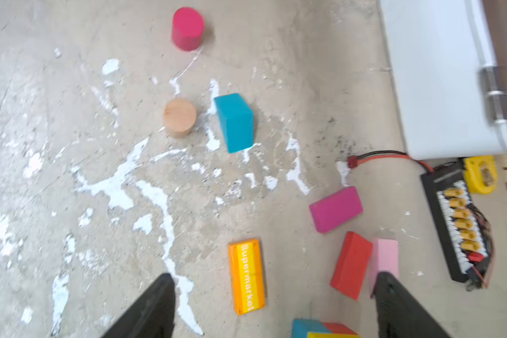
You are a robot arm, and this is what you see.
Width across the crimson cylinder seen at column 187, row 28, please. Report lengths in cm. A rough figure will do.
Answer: about 3 cm
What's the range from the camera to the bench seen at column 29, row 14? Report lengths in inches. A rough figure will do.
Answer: about 10 in
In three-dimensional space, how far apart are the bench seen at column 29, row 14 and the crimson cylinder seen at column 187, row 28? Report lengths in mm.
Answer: about 136 mm
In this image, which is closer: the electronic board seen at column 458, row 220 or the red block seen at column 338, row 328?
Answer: the red block
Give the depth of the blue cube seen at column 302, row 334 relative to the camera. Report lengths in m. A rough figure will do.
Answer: about 0.26 m
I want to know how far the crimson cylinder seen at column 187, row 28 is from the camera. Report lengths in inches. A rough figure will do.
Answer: about 11 in
